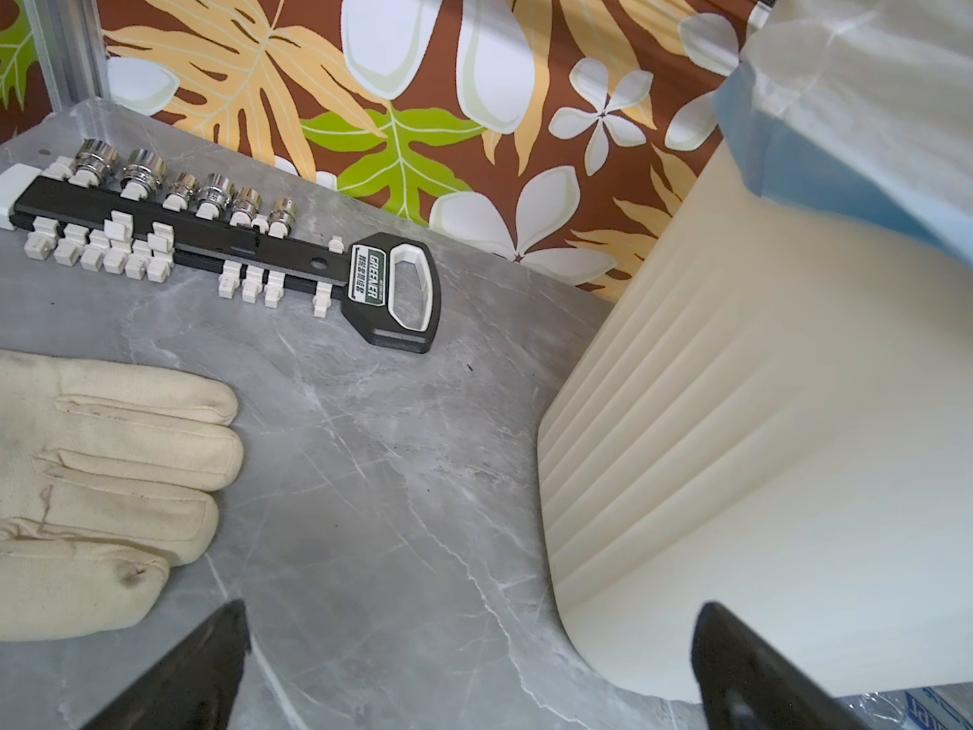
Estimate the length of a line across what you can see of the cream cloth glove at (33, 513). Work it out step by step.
Physical size ≈ 13.7 cm
Edge pixels: (33, 354), (33, 640)
Apparent size = 640 - 354 = 286 px
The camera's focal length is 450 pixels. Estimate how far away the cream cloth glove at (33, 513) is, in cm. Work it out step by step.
Depth = focal length · physical size / apparent size = 450 · 13.7 / 286 = 21.6 cm
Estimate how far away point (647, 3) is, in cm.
38.2
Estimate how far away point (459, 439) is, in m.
0.340
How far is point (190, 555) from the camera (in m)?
0.225
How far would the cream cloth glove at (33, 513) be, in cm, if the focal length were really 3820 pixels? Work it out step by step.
Depth = focal length · physical size / apparent size = 3820 · 13.7 / 286 = 183.0 cm
